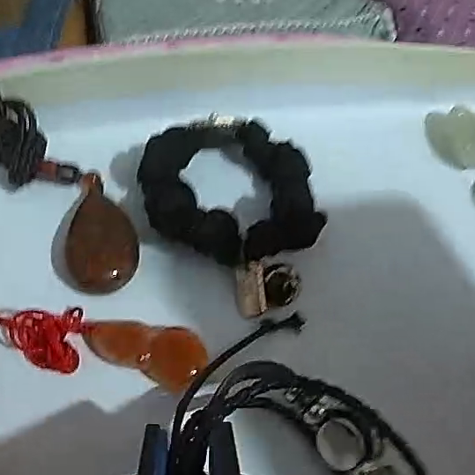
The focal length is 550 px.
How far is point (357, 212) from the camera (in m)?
0.188
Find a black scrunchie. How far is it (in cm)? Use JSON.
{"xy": [292, 225], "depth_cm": 16.9}
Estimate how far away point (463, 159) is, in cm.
20.2
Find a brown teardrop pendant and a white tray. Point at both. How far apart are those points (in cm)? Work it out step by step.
Brown teardrop pendant: pixel (100, 241), depth ≈ 16.9 cm
White tray: pixel (389, 340), depth ≈ 16.7 cm
Offset across the image ≈ 9.8 cm
Depth offset = 16.9 − 16.7 = 0.2 cm
Total distance = √(offset across the image² + depth offset²) = √(9.8² + 0.2²) = 9.8 cm
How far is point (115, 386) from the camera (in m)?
0.157
